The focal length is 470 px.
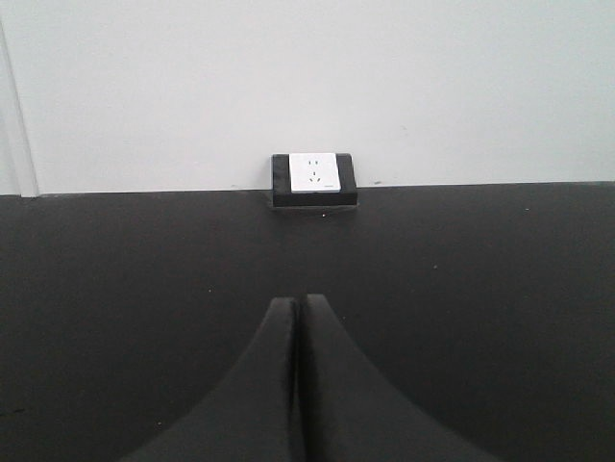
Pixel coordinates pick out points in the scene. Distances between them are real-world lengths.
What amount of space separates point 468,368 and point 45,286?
0.485 metres

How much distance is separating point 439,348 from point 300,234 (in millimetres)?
292

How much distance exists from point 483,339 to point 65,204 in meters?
0.686

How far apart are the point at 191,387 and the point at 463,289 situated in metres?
0.337

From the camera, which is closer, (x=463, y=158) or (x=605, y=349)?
(x=605, y=349)

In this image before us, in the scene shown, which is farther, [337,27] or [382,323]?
[337,27]

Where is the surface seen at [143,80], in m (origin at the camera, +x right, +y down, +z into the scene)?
(-0.257, -0.214, 0.796)

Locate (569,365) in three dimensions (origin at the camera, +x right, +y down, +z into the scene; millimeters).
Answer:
(257, 149, 452)

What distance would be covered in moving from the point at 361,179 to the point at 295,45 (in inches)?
10.68

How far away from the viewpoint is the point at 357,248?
0.667 metres

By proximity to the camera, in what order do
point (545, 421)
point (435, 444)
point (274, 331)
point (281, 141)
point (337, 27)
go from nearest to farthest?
point (435, 444) < point (274, 331) < point (545, 421) < point (337, 27) < point (281, 141)

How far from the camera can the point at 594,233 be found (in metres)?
0.720

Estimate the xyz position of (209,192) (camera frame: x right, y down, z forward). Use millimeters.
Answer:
(-161, -30, 872)

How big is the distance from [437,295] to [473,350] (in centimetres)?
10.0

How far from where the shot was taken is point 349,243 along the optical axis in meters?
0.683

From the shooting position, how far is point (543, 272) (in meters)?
0.611

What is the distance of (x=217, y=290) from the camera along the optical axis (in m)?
0.570

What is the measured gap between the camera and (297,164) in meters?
0.835

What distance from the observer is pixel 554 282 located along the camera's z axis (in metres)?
0.591

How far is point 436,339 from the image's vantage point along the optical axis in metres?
0.487

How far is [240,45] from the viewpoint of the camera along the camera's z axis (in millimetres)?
785

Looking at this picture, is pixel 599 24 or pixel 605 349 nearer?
pixel 605 349

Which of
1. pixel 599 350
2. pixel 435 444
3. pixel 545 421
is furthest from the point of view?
pixel 599 350
